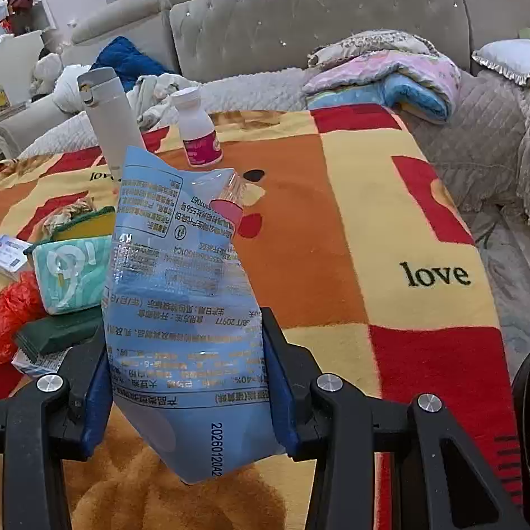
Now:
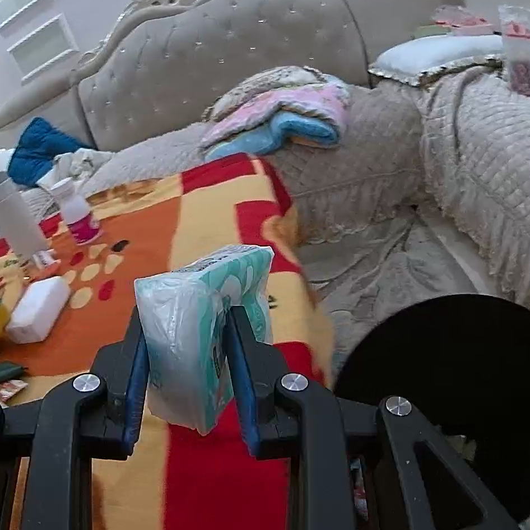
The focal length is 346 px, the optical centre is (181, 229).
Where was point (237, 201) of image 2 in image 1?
[392, 154]
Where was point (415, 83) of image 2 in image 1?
[521, 82]
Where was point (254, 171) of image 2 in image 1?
[398, 126]
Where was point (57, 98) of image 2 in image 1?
[144, 20]
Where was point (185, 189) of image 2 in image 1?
[321, 128]
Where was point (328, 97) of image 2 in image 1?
[443, 72]
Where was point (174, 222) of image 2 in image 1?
[322, 161]
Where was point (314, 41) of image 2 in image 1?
[424, 12]
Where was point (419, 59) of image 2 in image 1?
[527, 60]
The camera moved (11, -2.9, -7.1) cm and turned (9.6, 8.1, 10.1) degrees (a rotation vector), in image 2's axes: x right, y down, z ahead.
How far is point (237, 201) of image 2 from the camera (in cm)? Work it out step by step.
Same point in image 1: (392, 154)
Lens distortion: too large to triangulate
Estimated depth: about 46.8 cm
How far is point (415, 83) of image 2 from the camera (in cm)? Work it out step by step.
Same point in image 1: (521, 82)
Lens distortion: too large to triangulate
Estimated depth: about 97.1 cm
